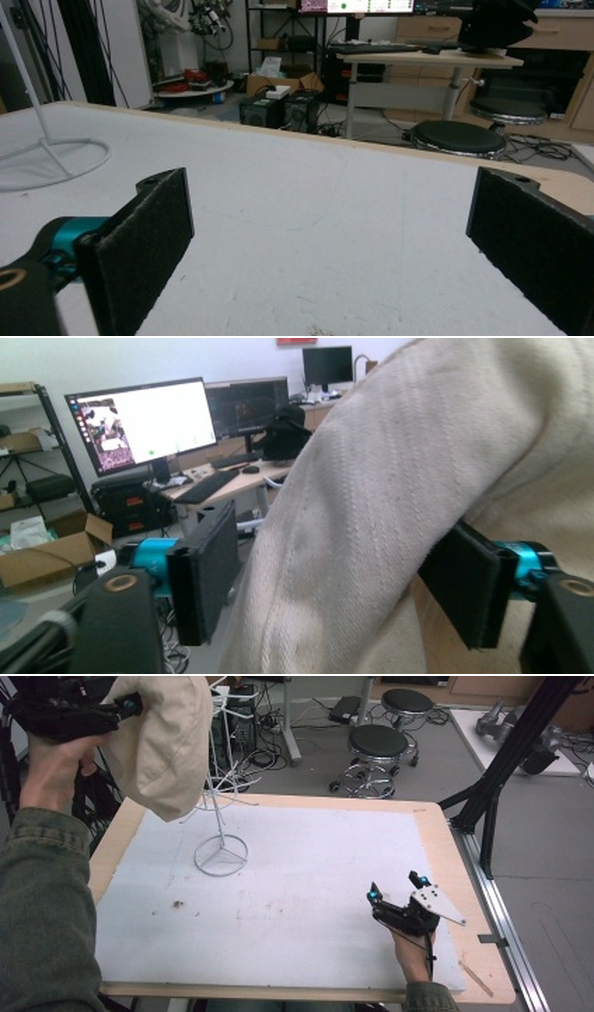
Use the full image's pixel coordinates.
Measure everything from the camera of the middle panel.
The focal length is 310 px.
point (28, 529)–the monitor at (143, 422) distance: 1.3m
nearest to cam (point (355, 372)|the monitor at (143, 422)): the monitor at (143, 422)
distance from point (93, 513) to point (237, 414): 1.5m
